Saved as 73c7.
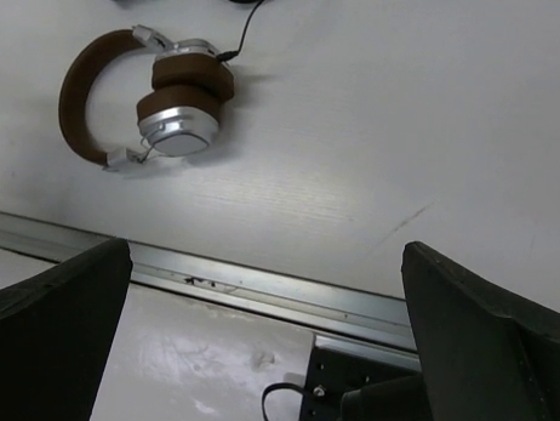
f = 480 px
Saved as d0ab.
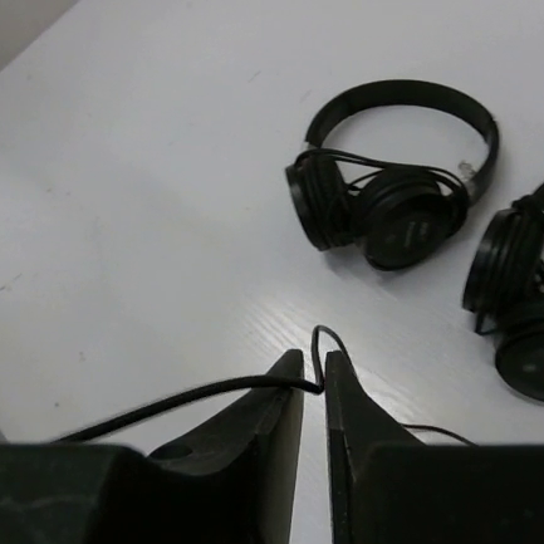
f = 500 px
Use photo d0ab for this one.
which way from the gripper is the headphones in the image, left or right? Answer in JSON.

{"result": "right"}

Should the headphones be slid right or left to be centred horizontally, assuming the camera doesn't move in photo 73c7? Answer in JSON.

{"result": "right"}

